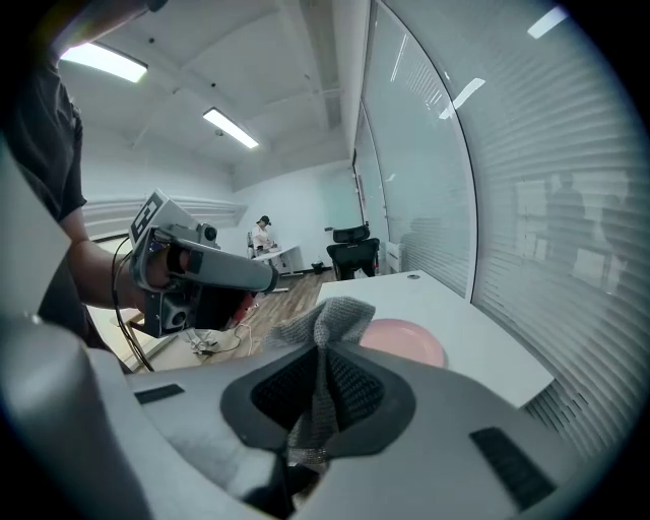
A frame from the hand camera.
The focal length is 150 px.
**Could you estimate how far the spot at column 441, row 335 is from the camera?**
About 0.34 m from the camera.

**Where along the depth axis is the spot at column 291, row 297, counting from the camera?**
Depth: 2.56 m.

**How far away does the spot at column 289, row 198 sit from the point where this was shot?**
The camera is 3.36 m from the spot at column 289, row 198.

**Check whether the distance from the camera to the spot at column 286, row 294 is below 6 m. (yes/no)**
yes

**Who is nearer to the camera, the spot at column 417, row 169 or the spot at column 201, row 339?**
The spot at column 417, row 169 sits closer.

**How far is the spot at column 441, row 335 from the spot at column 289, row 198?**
Around 3.67 m, point to point.

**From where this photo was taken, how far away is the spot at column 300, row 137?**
Approximately 2.97 m.

